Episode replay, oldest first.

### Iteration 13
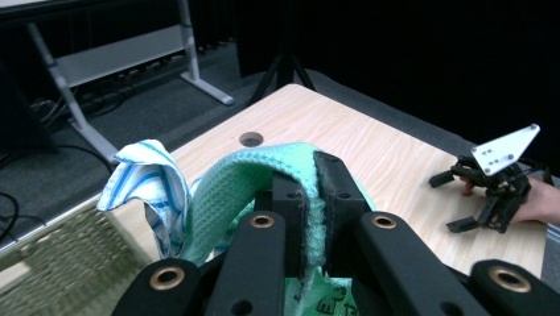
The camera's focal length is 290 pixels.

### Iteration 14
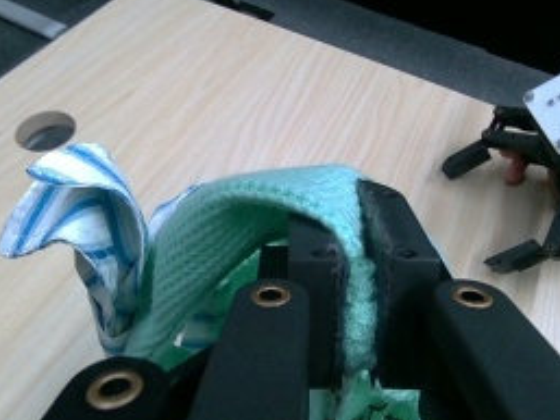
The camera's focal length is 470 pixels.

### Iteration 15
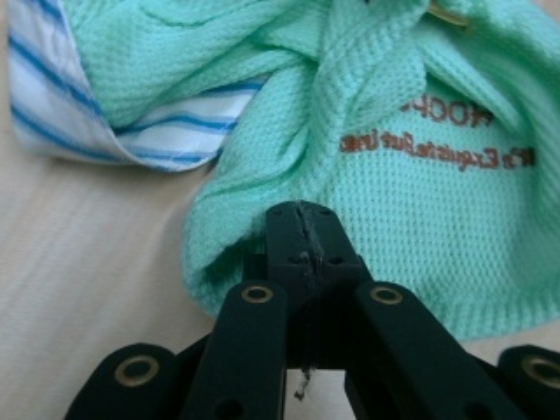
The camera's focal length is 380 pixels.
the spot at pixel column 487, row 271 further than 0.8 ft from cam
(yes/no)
no
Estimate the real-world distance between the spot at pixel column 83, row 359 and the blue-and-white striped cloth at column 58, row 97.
0.2 ft
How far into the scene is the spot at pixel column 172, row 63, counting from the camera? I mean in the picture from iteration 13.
7.1 ft
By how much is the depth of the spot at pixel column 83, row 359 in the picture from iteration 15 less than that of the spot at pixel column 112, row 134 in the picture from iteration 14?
1.1 ft
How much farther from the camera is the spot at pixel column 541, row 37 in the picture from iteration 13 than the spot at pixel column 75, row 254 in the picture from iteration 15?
2.6 ft
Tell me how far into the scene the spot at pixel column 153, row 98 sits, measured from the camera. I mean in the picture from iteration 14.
1.5 ft
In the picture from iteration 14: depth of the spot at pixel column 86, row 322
1.1 ft
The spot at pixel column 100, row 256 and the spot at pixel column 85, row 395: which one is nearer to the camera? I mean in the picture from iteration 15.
the spot at pixel column 85, row 395
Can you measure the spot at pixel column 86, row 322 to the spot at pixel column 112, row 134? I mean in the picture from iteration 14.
0.6 ft
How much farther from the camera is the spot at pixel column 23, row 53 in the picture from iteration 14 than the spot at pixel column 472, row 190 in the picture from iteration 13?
3.2 ft
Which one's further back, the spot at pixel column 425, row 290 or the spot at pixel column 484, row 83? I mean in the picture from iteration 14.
the spot at pixel column 484, row 83
